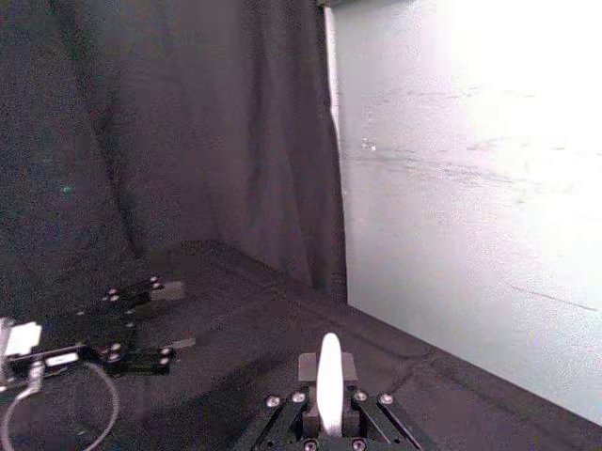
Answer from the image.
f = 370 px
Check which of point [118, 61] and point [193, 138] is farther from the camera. Point [193, 138], it's more distant.
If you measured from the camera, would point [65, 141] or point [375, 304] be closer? Point [65, 141], I think.
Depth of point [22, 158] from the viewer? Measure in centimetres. Its depth is about 64.2 centimetres.
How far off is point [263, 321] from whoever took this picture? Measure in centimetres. It's 53.8 centimetres away.
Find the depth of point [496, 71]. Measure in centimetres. Roughly 59.3 centimetres.
